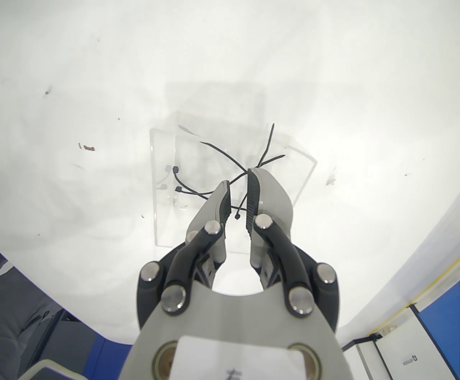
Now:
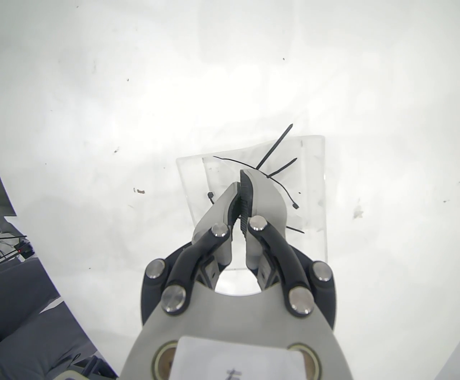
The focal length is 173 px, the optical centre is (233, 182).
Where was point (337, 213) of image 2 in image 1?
[311, 181]
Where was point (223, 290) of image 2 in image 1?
hidden
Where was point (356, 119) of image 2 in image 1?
[354, 80]
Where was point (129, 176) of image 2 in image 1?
[70, 127]
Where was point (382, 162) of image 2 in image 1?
[366, 132]
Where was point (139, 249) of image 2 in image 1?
[94, 214]
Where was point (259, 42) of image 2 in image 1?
out of view
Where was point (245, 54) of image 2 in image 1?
out of view
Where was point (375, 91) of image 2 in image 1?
[380, 50]
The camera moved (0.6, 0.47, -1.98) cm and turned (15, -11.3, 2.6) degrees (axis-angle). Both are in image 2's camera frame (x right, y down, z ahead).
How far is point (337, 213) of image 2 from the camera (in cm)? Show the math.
In image 1: (311, 181)
Lens distortion: small
With the camera's turn undone = (311, 181) rotated by (-15, 11.3, -2.6) degrees = (361, 225)
Disparity in x = 361 − 337 = 24 px
Pixels from centre = 361 − 233 = 128 px
Depth = (focal length × move right − pixels from centre × move ahead) / disparity = (173 × 0.6 − 128 × (-1.98)) / 24 = (103.8 − (-253.44)) / 24 = 357.24 / 24 = 14.9 cm
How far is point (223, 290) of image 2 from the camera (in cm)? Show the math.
In image 1: hidden, so can't triangulate
Depth ≈ 19.3 cm
